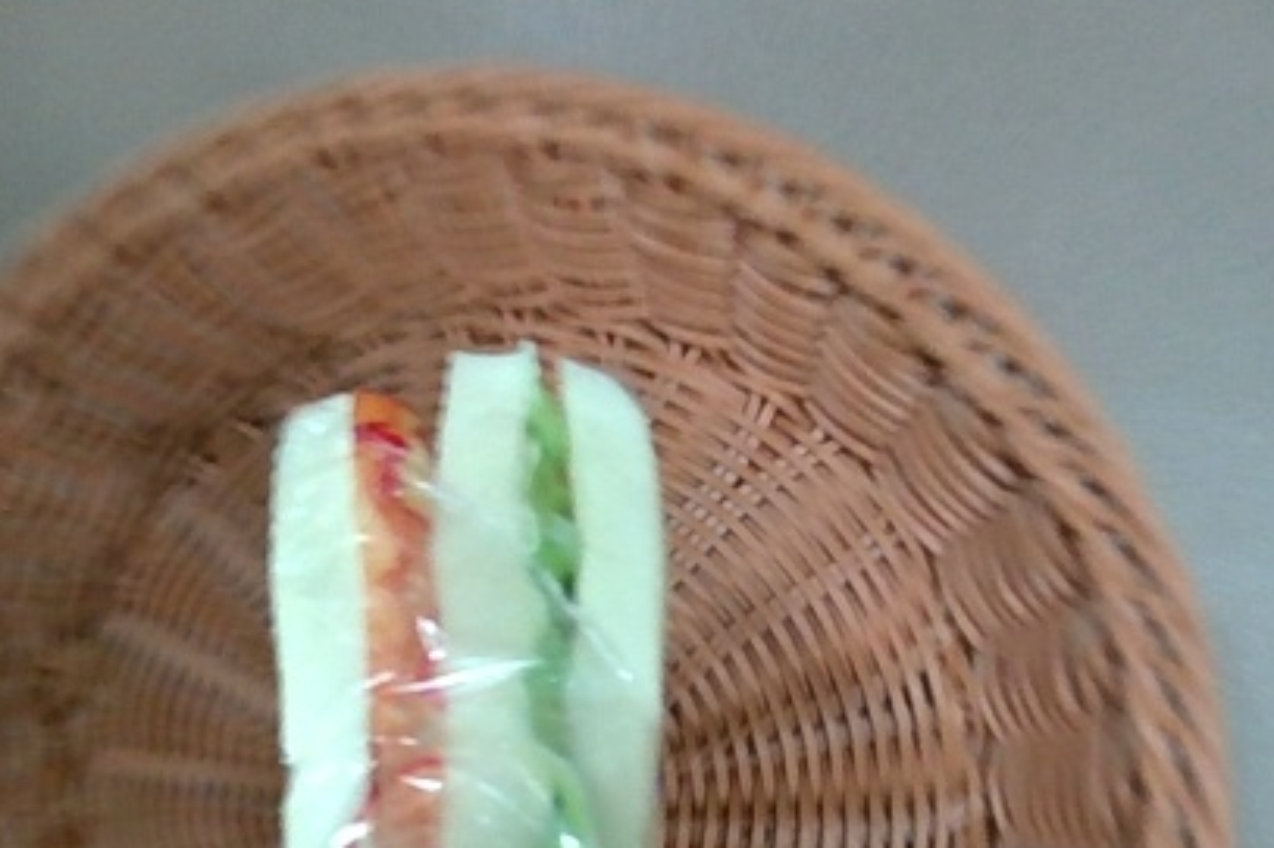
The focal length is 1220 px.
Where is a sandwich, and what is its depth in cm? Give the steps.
Position in the image: (467, 586)
Opposite edges: (286, 827), (652, 827)
Size in pixels = 652 - 286 = 366 px
Actual size ≈ 3.9 cm
Depth = focal length · actual size / size in pixels = 1220 · 3.9 / 366 = 13.0 cm
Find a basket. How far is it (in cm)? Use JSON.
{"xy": [950, 808], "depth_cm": 25.6}
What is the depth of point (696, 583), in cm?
26.4
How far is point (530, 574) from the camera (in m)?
0.138
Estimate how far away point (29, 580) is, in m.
0.285
